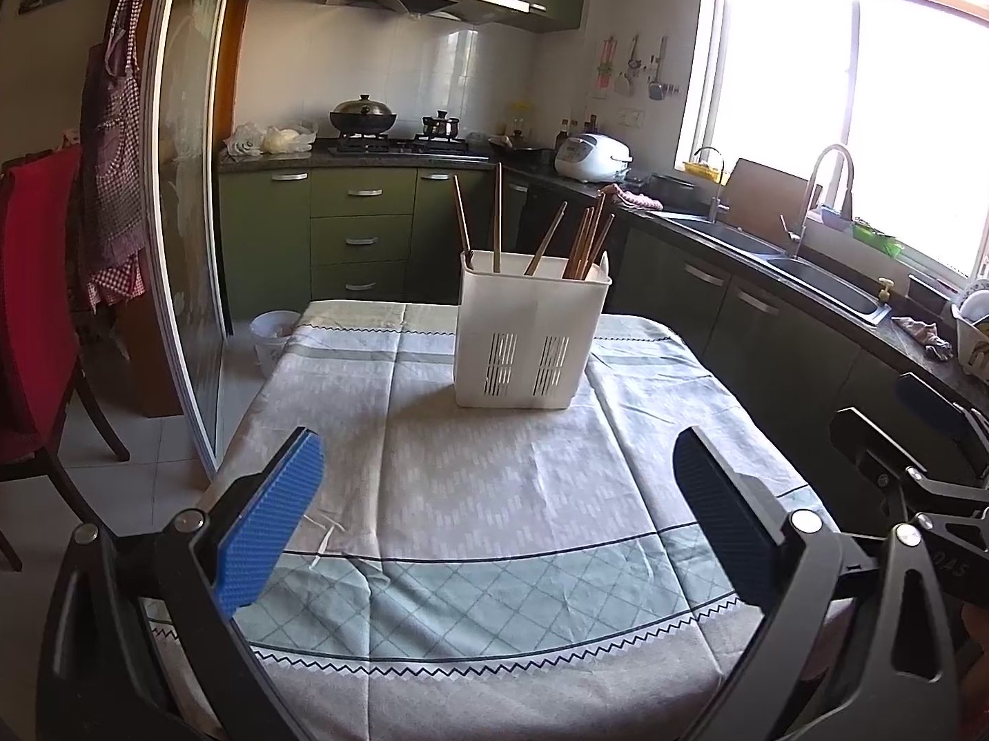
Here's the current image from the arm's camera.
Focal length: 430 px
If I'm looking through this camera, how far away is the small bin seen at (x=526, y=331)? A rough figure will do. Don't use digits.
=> sixteen inches
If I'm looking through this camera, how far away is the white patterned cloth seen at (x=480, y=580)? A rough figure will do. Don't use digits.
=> ten inches
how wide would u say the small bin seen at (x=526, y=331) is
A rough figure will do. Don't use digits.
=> five inches
